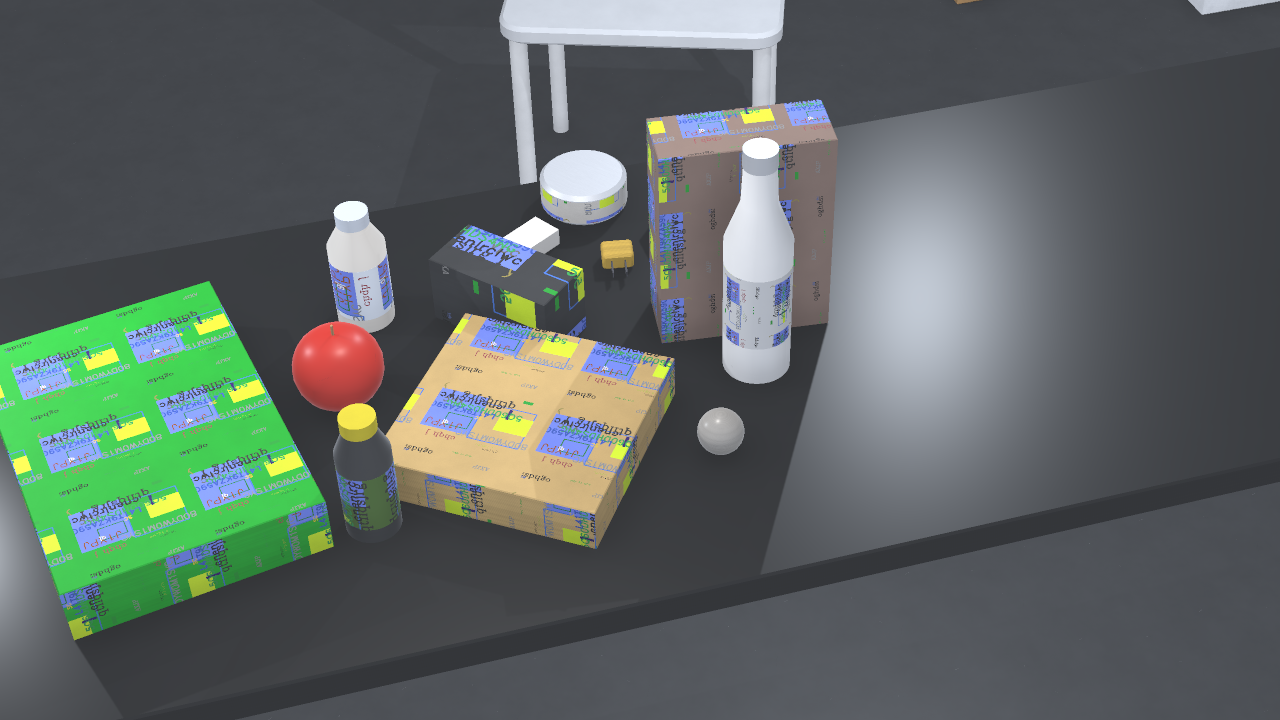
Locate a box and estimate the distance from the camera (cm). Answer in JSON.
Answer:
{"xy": [506, 284], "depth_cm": 168.8}

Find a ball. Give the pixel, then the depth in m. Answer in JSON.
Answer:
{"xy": [720, 431], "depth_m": 1.592}

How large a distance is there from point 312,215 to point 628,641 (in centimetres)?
112.8

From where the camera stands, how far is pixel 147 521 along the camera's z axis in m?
1.50

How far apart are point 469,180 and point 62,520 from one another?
198.0cm

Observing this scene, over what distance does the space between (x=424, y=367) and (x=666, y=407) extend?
8.85 inches

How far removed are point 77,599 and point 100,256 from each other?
1.93m

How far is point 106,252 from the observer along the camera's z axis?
329.6 centimetres

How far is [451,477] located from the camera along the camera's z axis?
1.55 meters

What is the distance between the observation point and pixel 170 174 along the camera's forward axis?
3.46 m

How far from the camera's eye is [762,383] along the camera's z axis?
1686 millimetres

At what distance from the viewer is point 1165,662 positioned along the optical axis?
256.9 centimetres

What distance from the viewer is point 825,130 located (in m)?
1.62

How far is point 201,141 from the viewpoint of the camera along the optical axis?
3.54m

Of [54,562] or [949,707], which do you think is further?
[949,707]

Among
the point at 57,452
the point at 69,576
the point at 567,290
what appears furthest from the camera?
the point at 567,290

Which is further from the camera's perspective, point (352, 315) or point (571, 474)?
point (352, 315)

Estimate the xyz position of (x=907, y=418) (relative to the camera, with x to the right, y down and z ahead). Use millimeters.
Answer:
(230, 50, 1648)

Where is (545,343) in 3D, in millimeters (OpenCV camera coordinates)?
(-82, -14, 1669)
